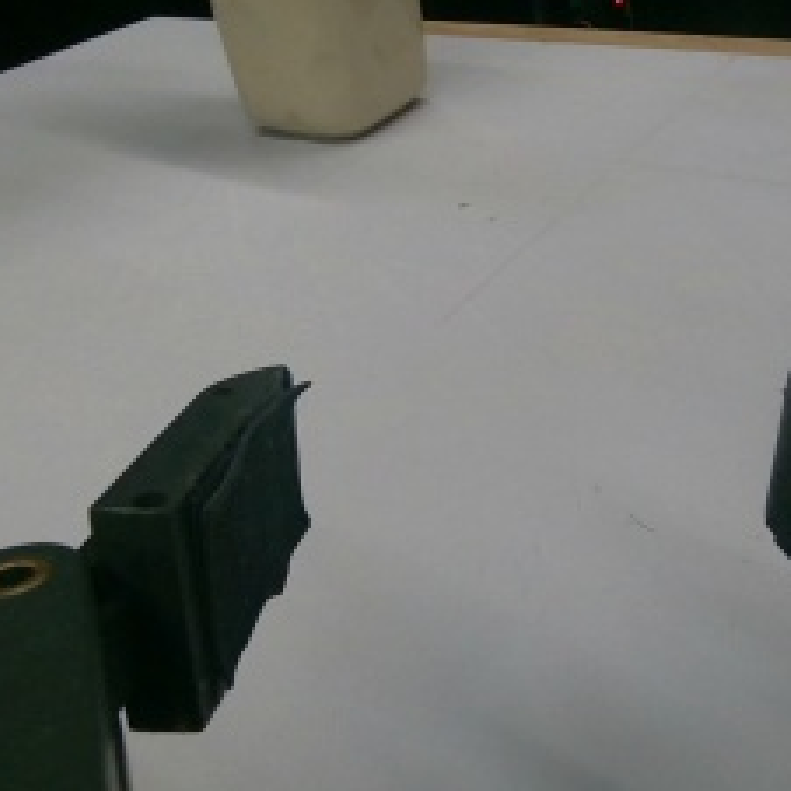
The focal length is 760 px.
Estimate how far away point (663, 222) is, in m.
0.275
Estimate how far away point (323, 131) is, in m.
0.369
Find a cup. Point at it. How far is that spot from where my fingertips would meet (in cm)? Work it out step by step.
Where the fingertips would meet: at (535, 443), depth ≈ 11.2 cm
Cup: at (316, 50), depth ≈ 34.0 cm
Ahead = object depth − fingertip depth = 34.0 − 11.2 = 22.8 cm
Right of the fingertips ≈ -8.0 cm
Down from the fingertips ≈ -16.3 cm
Total distance = √(ahead² + right² + down²) = √(22.8² + (-8.0)² + (-16.3)²) = 29.1 cm
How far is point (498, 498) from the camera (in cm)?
18.2
